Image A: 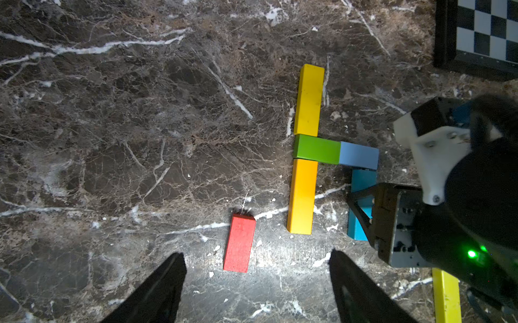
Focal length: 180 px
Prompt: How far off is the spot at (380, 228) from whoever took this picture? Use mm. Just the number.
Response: 177

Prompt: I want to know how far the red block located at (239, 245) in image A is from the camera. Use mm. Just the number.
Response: 222

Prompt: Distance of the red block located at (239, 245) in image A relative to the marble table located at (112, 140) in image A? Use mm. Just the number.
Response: 194

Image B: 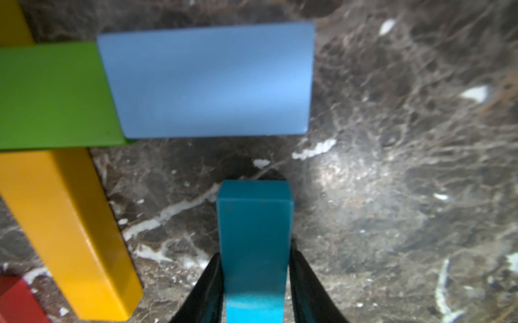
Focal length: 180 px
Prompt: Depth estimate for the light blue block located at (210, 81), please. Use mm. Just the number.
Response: 54

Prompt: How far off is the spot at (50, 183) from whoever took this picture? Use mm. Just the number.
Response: 70

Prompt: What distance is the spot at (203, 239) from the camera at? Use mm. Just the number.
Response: 94

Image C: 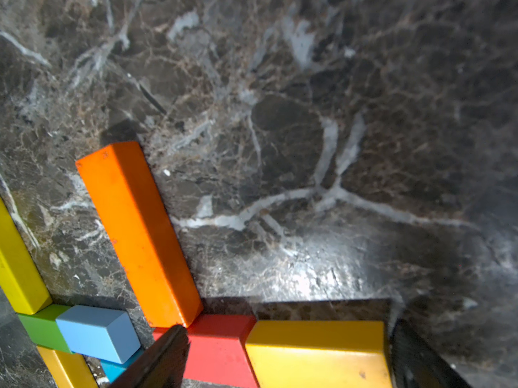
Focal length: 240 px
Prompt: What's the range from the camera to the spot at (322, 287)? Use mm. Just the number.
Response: 99

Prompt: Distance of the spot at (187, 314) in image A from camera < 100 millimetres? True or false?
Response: False

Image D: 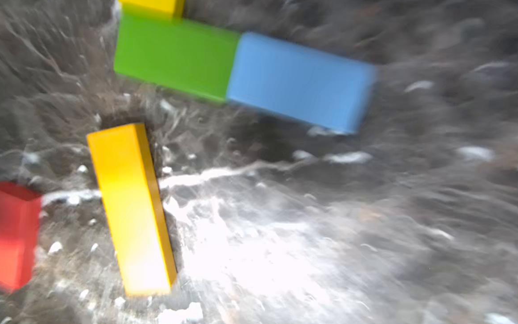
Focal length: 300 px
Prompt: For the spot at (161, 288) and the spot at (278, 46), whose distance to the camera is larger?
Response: spot at (161, 288)

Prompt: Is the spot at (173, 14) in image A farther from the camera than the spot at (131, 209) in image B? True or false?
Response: True

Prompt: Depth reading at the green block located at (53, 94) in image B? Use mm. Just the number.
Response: 56

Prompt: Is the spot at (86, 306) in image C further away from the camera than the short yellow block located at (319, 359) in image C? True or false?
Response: True

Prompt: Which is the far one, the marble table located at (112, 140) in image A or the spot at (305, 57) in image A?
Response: spot at (305, 57) in image A

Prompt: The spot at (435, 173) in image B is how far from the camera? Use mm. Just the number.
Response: 76

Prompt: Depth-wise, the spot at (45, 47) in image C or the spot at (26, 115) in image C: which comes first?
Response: spot at (45, 47) in image C

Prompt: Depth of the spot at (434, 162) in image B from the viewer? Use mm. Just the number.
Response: 74

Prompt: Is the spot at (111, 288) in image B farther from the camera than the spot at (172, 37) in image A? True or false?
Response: False

